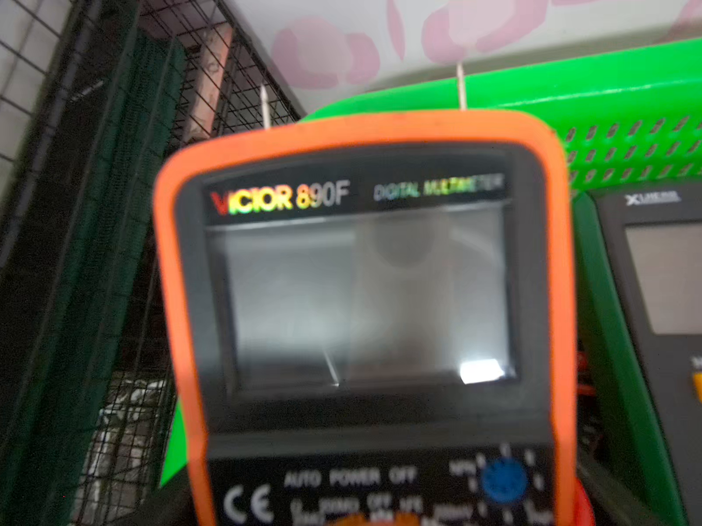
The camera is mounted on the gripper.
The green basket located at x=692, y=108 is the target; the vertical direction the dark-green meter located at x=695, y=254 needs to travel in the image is up.
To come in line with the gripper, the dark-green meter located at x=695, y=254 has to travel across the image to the left.
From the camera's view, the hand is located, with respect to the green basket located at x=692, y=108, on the left.
